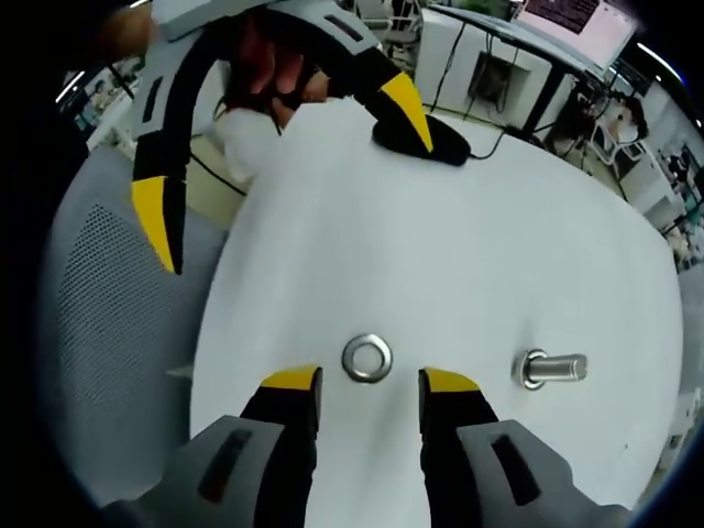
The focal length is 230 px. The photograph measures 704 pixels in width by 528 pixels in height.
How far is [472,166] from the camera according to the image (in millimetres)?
226

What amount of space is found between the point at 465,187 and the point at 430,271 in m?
0.106

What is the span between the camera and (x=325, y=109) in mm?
269

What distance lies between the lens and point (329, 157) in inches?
9.03

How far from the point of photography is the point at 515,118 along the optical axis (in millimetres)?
1277

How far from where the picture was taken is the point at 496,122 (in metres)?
1.354

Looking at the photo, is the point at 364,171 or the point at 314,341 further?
the point at 364,171

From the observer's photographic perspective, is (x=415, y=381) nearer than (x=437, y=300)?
Yes

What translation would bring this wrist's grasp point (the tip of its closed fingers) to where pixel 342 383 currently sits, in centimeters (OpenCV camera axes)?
(-1.7, 2.0, 2.6)

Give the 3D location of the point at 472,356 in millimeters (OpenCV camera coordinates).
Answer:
(86, 68, 156)

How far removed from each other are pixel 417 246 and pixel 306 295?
98 millimetres

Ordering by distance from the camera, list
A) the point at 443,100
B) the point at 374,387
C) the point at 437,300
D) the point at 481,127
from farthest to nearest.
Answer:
the point at 443,100 > the point at 481,127 > the point at 437,300 > the point at 374,387

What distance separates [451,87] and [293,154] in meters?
1.756

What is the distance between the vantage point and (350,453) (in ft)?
0.430

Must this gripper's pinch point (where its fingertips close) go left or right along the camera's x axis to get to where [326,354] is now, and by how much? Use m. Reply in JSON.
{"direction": "left", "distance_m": 0.029}

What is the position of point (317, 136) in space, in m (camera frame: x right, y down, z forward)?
(-0.052, -0.158, 0.244)

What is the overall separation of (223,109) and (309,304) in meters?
0.930

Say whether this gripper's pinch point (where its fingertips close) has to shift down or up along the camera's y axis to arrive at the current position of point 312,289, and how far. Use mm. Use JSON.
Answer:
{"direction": "up", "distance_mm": 45}

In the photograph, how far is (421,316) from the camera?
0.169m

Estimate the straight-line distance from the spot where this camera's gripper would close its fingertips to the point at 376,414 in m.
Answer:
0.046

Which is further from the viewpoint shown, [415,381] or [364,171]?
[364,171]

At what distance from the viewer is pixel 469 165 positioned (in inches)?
8.92

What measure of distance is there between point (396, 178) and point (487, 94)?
2.222 m

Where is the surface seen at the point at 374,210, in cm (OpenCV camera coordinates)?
(1.2, -5.2, 20.3)

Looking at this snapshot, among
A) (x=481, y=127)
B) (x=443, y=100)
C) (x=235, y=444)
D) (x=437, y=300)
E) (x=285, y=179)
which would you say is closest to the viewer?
(x=235, y=444)

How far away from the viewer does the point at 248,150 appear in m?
0.571

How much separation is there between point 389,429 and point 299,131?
1.067 feet
